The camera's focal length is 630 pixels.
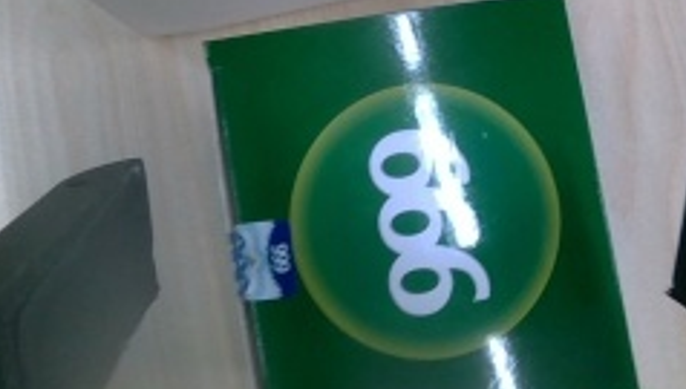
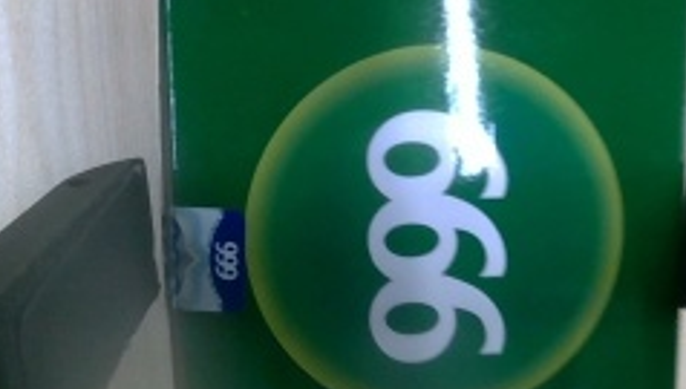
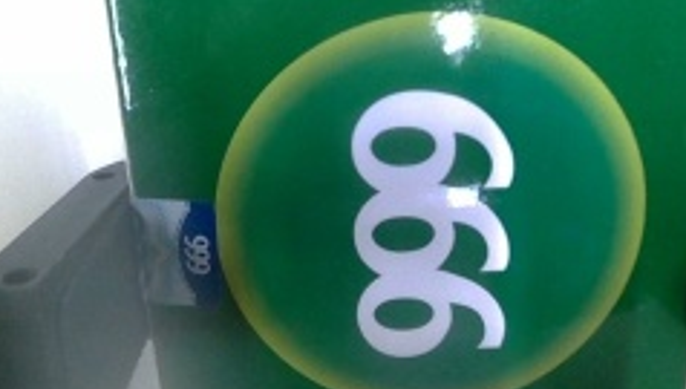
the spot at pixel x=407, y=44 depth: 7cm
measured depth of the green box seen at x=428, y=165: 7cm
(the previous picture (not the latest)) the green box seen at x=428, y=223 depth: 8cm
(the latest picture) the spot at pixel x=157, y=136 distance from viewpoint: 8cm
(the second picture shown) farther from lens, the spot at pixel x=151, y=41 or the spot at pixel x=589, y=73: the spot at pixel x=151, y=41
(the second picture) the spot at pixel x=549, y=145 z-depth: 8cm
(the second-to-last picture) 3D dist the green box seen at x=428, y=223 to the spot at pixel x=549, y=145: 2cm
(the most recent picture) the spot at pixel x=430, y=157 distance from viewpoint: 7cm
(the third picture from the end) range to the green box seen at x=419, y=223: 12cm
